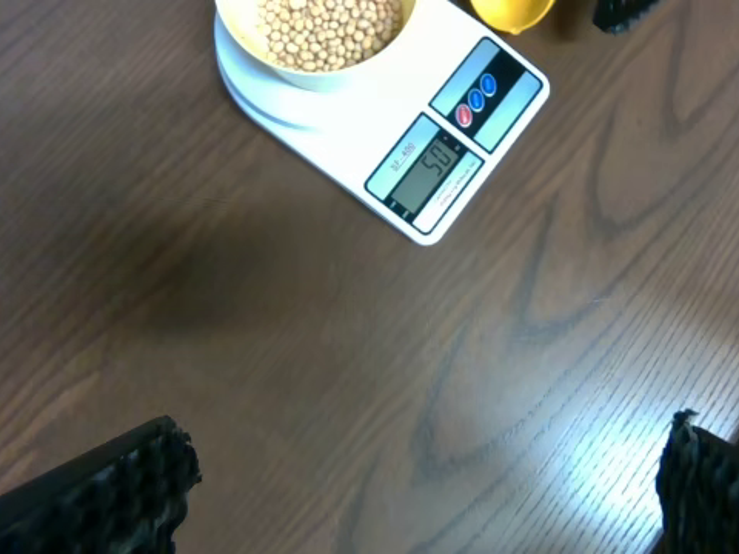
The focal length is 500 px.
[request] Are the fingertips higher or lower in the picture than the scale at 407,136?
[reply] In the picture, the fingertips appear lower than the scale at 407,136.
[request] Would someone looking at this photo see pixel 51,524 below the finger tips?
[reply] Yes.
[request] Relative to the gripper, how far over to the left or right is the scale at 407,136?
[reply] From here, 1.7 centimetres to the left.
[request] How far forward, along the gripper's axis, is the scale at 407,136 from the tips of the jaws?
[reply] That'd be 27.9 centimetres.
